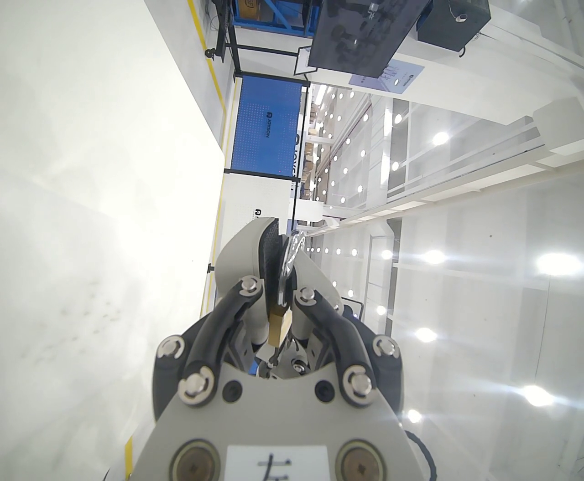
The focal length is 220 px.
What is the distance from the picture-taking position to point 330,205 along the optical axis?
9.632 m

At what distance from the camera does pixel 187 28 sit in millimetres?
1495

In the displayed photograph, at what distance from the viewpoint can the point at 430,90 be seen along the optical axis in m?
2.949

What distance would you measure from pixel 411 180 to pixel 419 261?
111.48 inches

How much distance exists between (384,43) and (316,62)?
0.693 m

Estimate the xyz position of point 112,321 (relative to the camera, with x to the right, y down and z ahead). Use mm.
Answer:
(-207, 98, 252)

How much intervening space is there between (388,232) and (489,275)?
3.719 meters

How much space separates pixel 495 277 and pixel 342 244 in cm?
582.3

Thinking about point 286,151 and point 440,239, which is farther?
point 440,239

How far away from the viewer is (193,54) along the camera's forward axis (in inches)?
65.38

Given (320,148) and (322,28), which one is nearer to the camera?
(322,28)

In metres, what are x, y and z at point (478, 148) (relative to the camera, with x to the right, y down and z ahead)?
(5.244, -2.487, 5.523)

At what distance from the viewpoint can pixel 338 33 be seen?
1884 millimetres

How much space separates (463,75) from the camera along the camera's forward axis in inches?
100.47

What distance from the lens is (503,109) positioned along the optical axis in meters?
2.919

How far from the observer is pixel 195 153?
436 mm

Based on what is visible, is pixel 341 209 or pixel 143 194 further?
pixel 341 209

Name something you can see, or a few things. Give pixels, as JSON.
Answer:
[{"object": "key", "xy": [291, 259]}]
